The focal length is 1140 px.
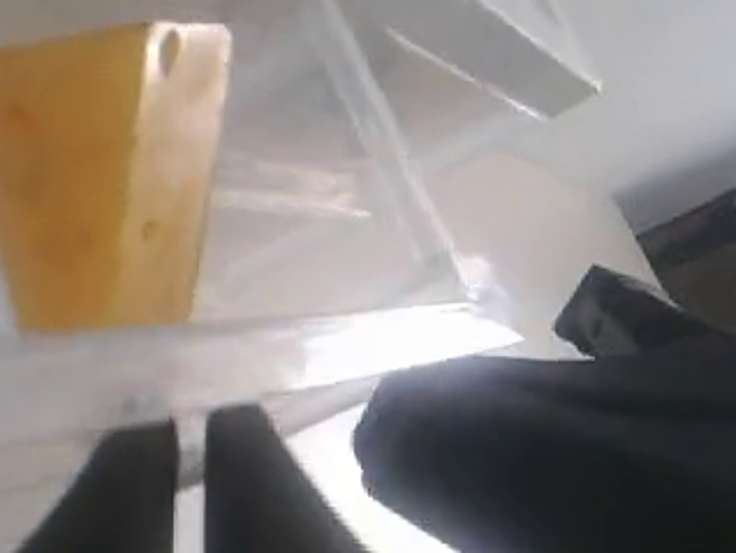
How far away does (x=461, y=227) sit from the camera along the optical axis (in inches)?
44.64

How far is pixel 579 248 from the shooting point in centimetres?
162.6

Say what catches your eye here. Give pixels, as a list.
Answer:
- yellow sponge (100, 170)

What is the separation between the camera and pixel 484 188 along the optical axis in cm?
130.8

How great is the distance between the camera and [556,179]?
1.746 m
